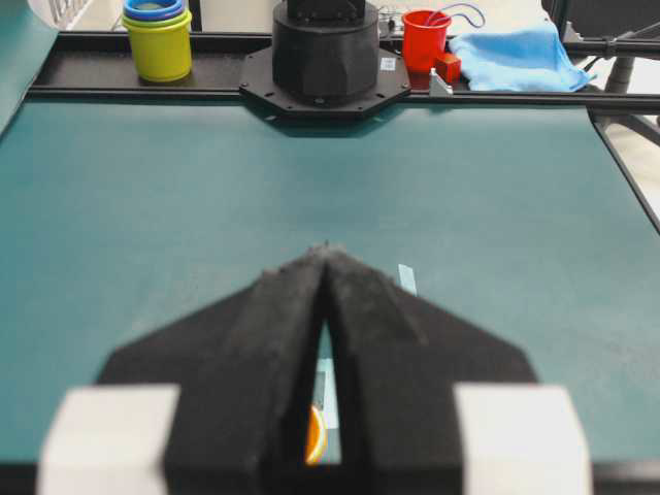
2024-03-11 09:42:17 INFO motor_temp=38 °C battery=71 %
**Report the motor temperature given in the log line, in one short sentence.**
The motor temperature is 38 °C.

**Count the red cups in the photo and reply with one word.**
One

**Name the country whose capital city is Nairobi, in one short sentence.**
Nairobi is the capital of Kenya.

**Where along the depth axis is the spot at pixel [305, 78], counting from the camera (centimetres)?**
54.3

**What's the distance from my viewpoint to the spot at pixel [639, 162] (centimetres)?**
124.9

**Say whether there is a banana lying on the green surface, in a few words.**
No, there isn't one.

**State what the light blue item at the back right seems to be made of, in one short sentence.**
It seems to be made of soft fabric.

